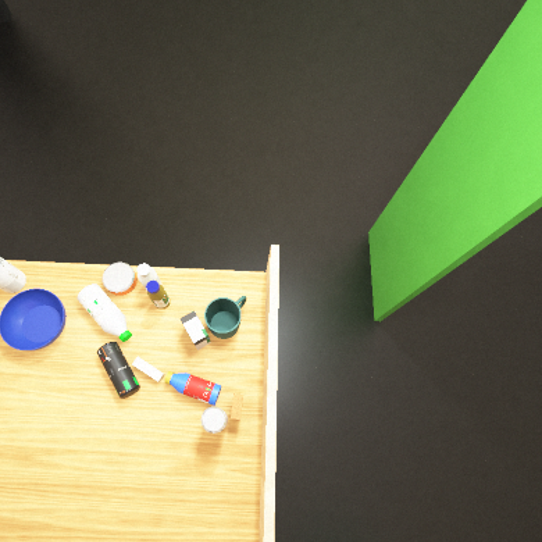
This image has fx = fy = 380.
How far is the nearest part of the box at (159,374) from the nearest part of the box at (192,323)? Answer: 3.9 in
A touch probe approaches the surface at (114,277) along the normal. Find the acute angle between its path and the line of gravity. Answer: 0 deg
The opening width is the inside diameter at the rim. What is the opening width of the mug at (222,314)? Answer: 3.2 in
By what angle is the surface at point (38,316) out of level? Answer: 0 deg
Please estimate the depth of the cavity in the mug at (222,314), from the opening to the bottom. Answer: 3.6 in
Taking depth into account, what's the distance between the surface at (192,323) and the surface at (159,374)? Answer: 6.1 in
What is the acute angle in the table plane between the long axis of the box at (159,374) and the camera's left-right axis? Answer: 30 deg
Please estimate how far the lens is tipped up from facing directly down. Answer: 23 deg
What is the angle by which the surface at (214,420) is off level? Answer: 1 deg
